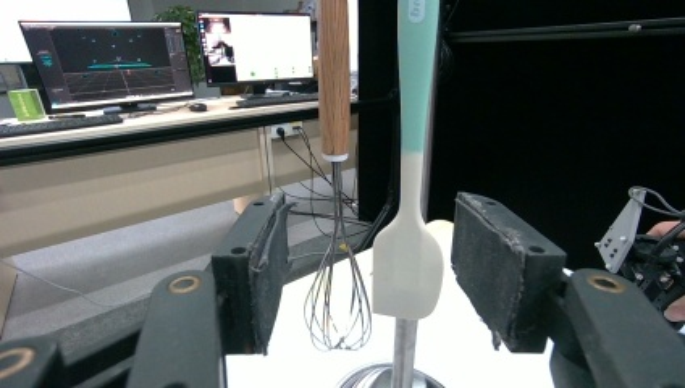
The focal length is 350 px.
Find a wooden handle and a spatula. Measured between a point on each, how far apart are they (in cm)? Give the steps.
Wooden handle: at (333, 33), depth ≈ 18.8 cm
Spatula: at (407, 254), depth ≈ 19.8 cm
Gap across the image ≈ 12.8 cm
Depth gap = 19.8 − 18.8 = 1.0 cm
Distance = √(gap across the image² + depth gap²) = √(12.8² + 1.0²) = 12.8 cm
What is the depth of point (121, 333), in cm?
6.1
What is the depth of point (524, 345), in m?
0.077
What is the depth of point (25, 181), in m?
1.214
